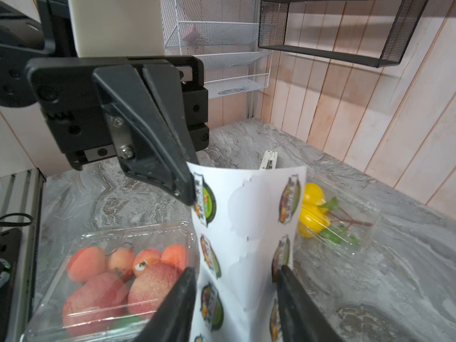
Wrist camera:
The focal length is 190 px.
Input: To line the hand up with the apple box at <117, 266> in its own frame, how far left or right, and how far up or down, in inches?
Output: left by 6.6 inches and down by 5.6 inches
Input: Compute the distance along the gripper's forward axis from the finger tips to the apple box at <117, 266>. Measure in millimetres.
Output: around 115 millimetres
